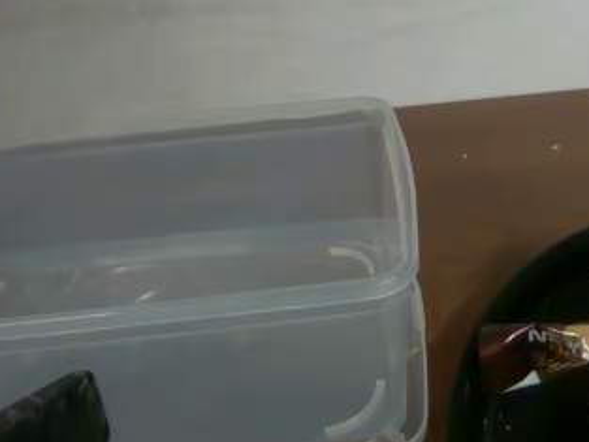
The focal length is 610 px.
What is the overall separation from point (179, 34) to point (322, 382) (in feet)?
1.406

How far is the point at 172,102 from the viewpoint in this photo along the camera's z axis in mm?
633

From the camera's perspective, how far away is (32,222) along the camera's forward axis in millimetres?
438

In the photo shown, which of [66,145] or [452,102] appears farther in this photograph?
[452,102]

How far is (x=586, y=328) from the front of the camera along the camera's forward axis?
26.9 centimetres

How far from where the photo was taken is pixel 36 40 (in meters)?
0.609

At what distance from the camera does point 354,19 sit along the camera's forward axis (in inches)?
22.52

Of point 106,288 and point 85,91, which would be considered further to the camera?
point 85,91

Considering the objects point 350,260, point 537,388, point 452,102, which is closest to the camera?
point 537,388

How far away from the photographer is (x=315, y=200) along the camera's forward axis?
418mm

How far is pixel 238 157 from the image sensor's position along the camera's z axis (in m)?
0.398

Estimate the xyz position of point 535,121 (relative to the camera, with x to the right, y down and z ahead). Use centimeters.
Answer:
(22.7, -9.4, 54.4)

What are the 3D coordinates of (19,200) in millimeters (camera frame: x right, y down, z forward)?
(-172, -14, 427)

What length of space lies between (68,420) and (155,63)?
0.557 meters

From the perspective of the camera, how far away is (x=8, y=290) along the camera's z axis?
1.451 feet

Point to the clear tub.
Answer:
(143, 298)

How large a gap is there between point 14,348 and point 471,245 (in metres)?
0.270

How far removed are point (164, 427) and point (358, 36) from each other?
416mm
